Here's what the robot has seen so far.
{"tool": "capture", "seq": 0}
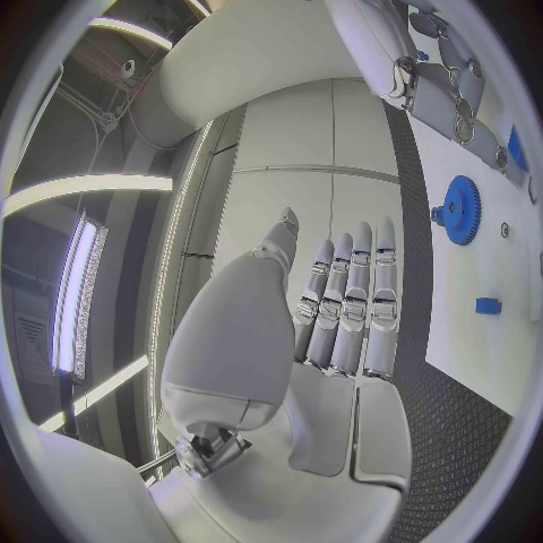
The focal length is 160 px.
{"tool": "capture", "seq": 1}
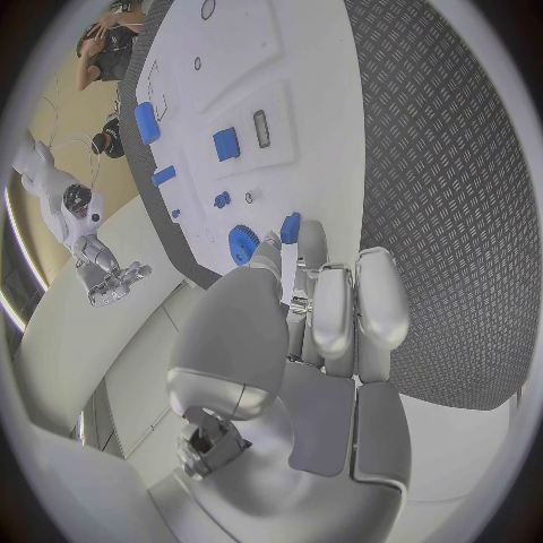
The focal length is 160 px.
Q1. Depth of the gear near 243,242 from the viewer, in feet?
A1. 0.6 feet from the camera.

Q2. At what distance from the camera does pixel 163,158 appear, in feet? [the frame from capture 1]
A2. 0.7 feet or so.

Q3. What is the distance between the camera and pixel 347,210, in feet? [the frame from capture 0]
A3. Its depth is about 2.7 feet.

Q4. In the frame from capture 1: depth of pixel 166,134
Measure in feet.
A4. 0.6 feet from the camera.

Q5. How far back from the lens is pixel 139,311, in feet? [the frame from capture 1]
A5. Around 3.7 feet.

